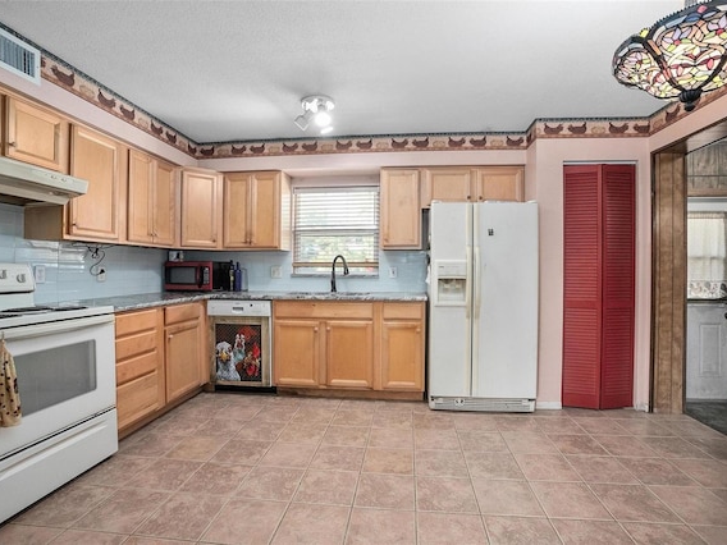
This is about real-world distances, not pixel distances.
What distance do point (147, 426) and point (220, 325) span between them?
3.17 ft

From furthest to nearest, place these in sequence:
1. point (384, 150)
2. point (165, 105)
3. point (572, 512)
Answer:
1. point (384, 150)
2. point (165, 105)
3. point (572, 512)

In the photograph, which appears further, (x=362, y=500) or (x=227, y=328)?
(x=227, y=328)

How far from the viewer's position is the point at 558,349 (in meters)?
2.96

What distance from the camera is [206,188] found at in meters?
3.51

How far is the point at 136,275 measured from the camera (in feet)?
10.9

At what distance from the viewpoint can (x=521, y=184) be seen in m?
3.31

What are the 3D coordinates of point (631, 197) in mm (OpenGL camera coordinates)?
(2232, 622, -2891)

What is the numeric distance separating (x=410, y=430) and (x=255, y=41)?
8.91ft

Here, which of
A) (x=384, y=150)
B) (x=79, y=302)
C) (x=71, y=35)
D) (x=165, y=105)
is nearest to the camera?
(x=71, y=35)

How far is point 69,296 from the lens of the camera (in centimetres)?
267

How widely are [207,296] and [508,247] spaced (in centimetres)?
267

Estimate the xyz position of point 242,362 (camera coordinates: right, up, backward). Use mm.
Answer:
(-1108, -831, -3308)

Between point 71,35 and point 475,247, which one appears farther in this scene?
point 475,247

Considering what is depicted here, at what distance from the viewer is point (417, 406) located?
10.1 feet

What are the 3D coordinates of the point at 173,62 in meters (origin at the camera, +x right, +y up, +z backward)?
(-1.20, 1.33, -2.29)

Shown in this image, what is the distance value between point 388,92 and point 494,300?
71.3 inches

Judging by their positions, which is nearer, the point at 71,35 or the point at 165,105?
the point at 71,35

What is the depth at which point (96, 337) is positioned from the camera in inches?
83.1

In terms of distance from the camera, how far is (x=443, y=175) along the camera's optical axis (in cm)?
337

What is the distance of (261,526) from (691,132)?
3.62 m

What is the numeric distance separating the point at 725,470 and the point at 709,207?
7.92 feet

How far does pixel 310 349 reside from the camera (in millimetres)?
3225
